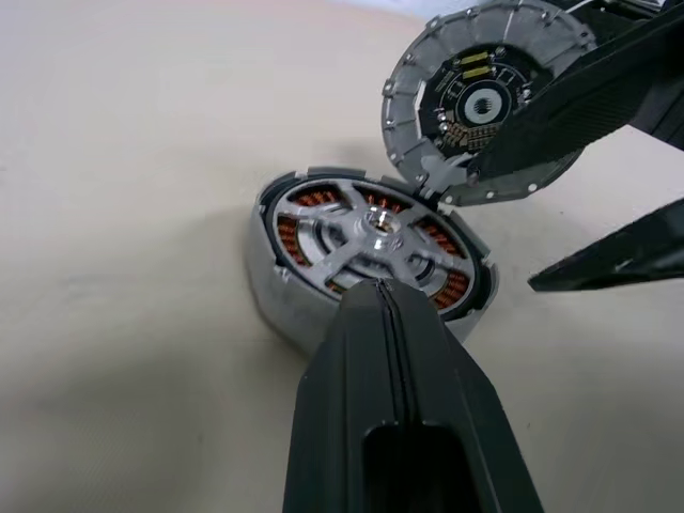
From this vantage point, how far off is the motor housing at 268,268? -> 5.4 inches
What's the range from the camera to the spoked rotor at 374,224? -> 6.1 inches
Need depth of the lid at 482,102 from the camera. -> 6.5 inches
Depth estimate for the surface at 417,83, please. -> 6.6 inches
What depth does the camera see the surface at 328,248 at? -> 5.7 inches
